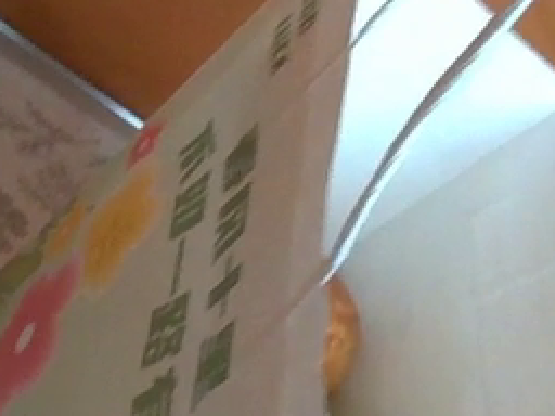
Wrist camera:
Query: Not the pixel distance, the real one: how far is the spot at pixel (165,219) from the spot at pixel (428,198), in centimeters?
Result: Estimated: 11.8 cm.
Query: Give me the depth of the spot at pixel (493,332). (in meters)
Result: Approximately 0.272 m.
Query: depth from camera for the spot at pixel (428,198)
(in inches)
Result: Roughly 13.0 in.
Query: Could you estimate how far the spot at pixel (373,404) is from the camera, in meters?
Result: 0.299 m or so.
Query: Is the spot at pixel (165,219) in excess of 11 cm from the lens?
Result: Yes.
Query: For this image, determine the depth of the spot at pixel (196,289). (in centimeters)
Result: About 21.4 cm from the camera.
